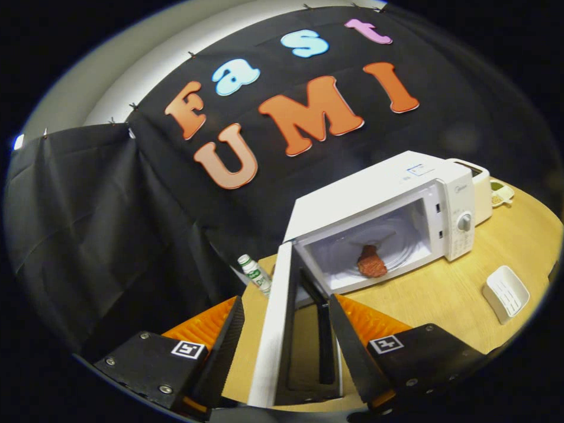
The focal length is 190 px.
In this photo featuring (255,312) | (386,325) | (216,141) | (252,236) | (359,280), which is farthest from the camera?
(252,236)

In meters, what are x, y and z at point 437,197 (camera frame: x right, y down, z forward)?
(0.303, -0.036, 0.287)

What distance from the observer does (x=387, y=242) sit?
0.471 m

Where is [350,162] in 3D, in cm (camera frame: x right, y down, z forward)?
(27.4, -22.8, 72.2)

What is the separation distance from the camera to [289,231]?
1.395ft

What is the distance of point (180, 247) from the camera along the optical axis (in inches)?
34.51

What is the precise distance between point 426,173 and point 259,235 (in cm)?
81.9

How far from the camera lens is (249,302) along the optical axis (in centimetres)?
59.8

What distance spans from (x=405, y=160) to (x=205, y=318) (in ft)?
1.844

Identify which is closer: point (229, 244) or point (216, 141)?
point (216, 141)

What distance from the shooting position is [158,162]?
87.1 centimetres

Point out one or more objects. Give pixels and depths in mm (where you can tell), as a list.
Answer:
- wooden table (447, 294)
- food (371, 262): 419 mm
- open microwave door (276, 329)
- white dish (506, 291)
- small bottle (255, 274): 557 mm

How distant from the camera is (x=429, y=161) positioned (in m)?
0.341

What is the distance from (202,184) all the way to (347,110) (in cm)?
77.2

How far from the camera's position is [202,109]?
2.421ft

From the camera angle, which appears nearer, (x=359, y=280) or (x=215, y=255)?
(x=359, y=280)

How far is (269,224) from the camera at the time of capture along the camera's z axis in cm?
93.5

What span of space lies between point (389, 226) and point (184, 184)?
0.944 metres
